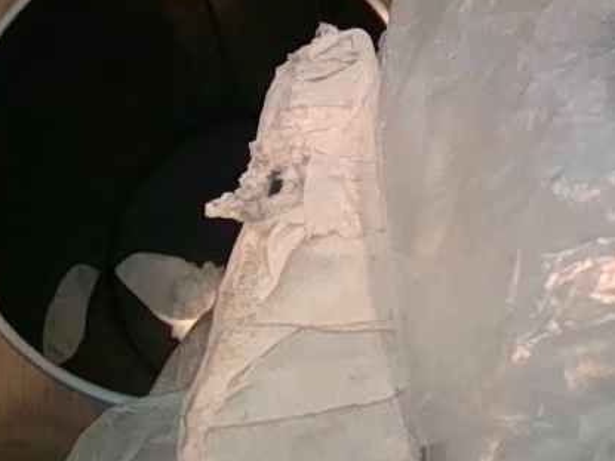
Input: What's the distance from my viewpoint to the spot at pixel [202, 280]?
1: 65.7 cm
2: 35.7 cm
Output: 1: 65.7 cm
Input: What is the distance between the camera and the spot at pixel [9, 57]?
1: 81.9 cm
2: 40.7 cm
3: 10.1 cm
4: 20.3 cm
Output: 2: 40.7 cm
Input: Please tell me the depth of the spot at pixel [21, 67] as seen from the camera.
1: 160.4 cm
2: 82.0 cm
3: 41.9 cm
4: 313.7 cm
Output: 3: 41.9 cm
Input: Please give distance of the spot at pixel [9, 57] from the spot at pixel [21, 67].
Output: 1.2 cm.
